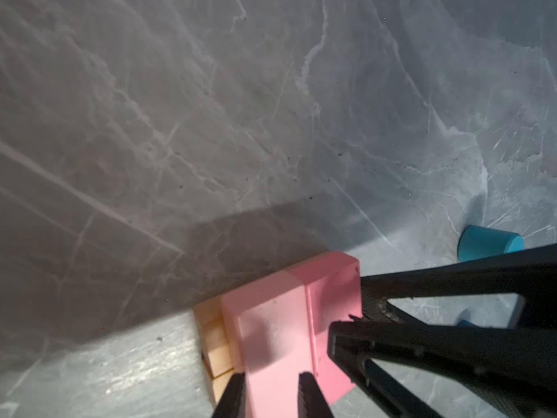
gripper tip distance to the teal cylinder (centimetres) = 19.3
